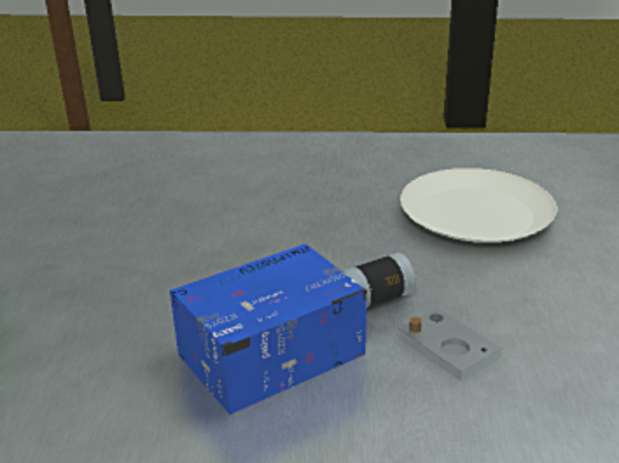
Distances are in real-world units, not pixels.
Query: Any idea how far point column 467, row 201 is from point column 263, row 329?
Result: About 488 mm.
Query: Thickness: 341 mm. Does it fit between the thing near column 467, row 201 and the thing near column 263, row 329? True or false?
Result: False.
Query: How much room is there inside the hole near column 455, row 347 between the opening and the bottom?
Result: About 7 mm.
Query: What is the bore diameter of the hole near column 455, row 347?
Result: About 31 mm.
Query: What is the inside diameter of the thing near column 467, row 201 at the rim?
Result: About 210 mm.
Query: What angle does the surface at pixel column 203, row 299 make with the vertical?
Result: About 90°.
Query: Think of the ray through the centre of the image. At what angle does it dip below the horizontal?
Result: About 29°.
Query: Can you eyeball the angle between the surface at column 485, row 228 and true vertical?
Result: About 90°.
